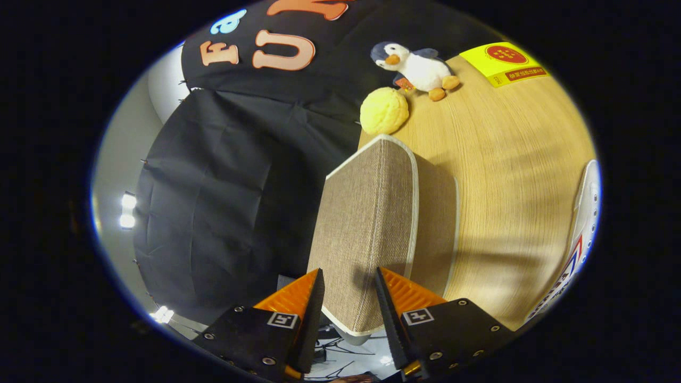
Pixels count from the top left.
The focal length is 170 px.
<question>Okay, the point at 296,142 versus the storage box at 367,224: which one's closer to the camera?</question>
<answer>The storage box at 367,224</answer>
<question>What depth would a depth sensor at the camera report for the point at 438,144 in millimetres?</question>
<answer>324 millimetres</answer>
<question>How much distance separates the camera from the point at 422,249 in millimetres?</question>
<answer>184 millimetres</answer>
